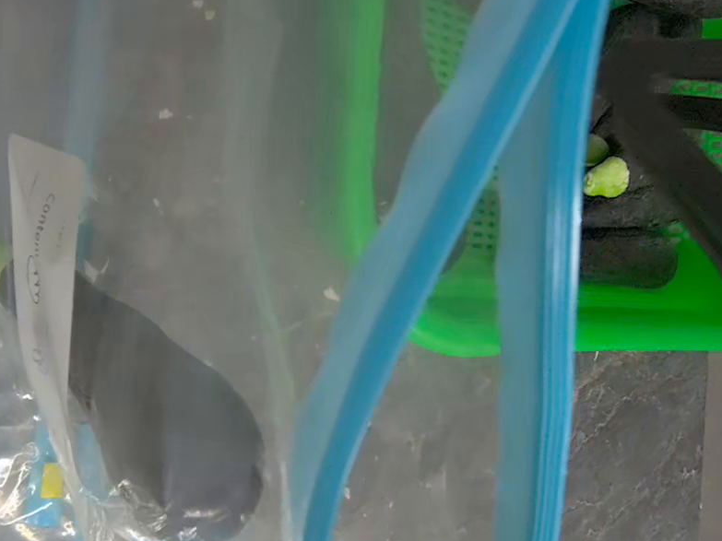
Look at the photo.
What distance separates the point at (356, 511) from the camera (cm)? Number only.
34.7
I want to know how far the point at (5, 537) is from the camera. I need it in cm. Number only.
24.6
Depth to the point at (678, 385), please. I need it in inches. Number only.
21.1
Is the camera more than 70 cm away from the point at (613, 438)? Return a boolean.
false
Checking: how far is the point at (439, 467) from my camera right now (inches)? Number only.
15.0
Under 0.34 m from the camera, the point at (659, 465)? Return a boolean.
false
